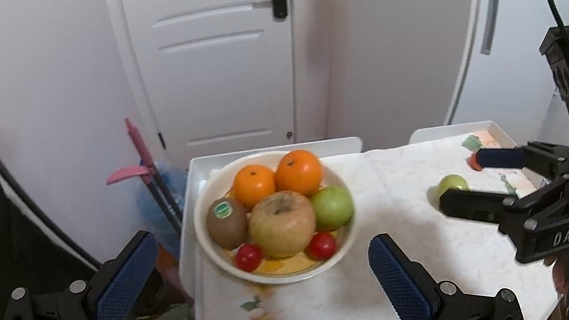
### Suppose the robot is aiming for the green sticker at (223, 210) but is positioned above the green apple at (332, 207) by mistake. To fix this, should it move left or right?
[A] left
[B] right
[A] left

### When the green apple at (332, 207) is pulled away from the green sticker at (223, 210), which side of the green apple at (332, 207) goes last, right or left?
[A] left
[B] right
[A] left

